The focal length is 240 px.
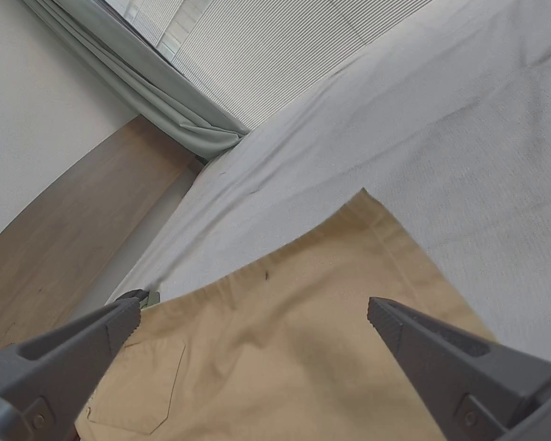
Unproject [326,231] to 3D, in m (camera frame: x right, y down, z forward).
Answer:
(0.050, 0.011, 0.237)

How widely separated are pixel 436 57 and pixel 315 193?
0.304 m

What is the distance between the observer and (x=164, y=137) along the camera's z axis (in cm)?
117.3

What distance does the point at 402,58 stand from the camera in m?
0.395

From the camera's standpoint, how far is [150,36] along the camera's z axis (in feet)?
2.996

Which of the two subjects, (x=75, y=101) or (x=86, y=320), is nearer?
(x=86, y=320)

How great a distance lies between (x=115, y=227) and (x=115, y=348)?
1.024 meters

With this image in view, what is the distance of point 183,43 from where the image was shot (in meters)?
0.913

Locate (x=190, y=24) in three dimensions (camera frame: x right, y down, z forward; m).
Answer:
(-0.378, -0.880, 0.844)

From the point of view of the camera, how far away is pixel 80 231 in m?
0.790

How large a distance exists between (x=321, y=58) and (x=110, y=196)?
1068 millimetres

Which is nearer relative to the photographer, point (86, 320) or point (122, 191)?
point (86, 320)

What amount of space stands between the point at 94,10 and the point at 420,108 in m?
1.425

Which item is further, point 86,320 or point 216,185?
point 216,185

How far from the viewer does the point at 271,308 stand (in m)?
0.223

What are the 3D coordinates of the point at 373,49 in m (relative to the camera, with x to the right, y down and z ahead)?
(0.304, -0.491, 0.589)

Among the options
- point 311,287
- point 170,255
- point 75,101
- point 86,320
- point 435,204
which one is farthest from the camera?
point 75,101

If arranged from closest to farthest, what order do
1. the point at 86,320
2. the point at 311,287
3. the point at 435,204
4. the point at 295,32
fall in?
the point at 86,320 < the point at 435,204 < the point at 311,287 < the point at 295,32

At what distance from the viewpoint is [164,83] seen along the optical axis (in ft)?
3.149

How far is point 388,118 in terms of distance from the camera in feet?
1.006

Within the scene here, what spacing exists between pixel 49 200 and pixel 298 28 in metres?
1.213

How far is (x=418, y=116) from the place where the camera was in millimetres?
257

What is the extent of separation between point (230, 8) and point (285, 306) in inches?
43.69
